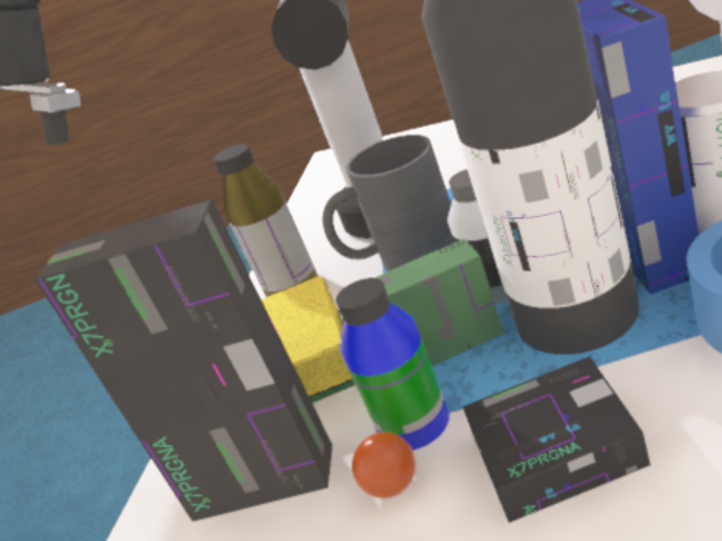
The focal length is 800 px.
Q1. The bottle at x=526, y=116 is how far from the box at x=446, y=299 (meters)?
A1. approx. 0.154 m

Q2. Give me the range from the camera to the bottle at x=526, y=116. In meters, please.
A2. approx. 0.441 m

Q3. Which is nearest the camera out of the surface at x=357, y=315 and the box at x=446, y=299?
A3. the surface at x=357, y=315

